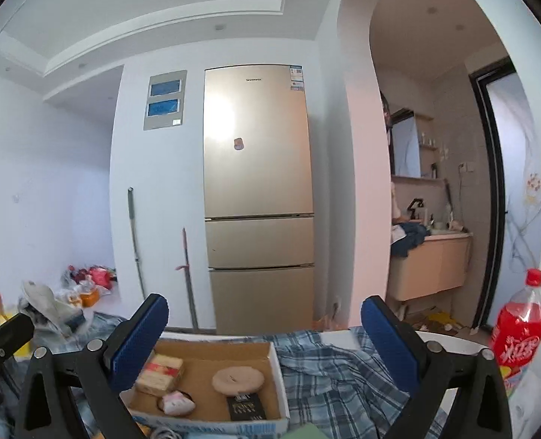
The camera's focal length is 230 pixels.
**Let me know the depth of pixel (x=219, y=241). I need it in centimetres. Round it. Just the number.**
108

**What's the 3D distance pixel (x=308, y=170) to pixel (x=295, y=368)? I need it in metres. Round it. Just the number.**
0.90

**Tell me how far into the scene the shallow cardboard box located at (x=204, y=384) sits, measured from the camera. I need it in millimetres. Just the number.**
294

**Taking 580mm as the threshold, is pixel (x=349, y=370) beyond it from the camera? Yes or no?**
No

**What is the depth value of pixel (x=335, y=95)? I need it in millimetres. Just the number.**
1322

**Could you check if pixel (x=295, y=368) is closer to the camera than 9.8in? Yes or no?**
No

